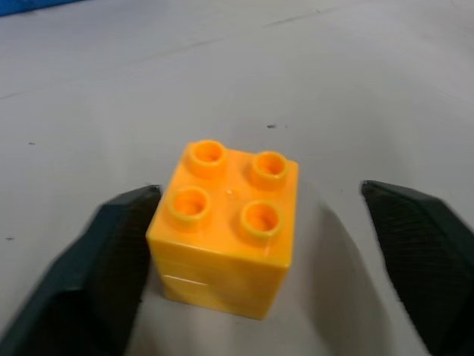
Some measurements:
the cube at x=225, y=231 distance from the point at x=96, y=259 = 2.9 cm.
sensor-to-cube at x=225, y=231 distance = 7.2 cm.
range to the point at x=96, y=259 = 6.3 cm.
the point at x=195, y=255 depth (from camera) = 7.1 cm.
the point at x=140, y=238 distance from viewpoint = 8.2 cm.
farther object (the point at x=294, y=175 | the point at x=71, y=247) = The point at x=294, y=175.
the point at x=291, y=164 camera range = 8.8 cm.
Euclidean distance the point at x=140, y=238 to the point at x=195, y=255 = 2.0 cm.
